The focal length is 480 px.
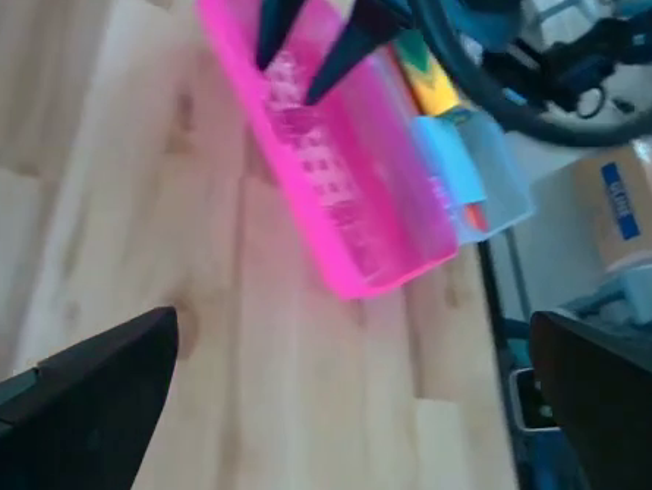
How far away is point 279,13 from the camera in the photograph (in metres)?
0.230

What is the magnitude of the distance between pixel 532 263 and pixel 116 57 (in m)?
2.412

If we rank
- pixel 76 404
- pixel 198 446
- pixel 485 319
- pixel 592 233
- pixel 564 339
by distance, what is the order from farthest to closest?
pixel 592 233
pixel 485 319
pixel 198 446
pixel 564 339
pixel 76 404

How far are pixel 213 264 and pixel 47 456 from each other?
19.2 cm

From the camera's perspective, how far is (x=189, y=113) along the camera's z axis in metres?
0.280

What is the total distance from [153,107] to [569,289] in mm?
2649

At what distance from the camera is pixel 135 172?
245 millimetres

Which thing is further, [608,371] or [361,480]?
[361,480]

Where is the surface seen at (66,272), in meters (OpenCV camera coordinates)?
(-0.114, 0.012, 0.206)

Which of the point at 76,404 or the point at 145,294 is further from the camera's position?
the point at 145,294

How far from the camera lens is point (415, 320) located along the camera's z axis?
33.1 centimetres

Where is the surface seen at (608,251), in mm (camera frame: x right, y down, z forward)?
(1711, 41, 2869)

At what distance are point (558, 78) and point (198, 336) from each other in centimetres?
63.3

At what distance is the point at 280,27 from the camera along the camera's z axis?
0.234m

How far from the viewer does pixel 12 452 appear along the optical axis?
55 millimetres

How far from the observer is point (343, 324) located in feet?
0.952

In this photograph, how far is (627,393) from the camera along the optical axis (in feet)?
0.258

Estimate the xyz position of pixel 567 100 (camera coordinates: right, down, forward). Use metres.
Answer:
(0.344, -0.206, 0.678)

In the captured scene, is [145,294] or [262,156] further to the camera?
[262,156]

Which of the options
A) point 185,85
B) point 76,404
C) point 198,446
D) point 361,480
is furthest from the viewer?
point 185,85

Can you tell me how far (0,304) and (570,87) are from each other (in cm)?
70.9

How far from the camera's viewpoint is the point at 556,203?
2834 mm

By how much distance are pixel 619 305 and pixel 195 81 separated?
40.95 inches
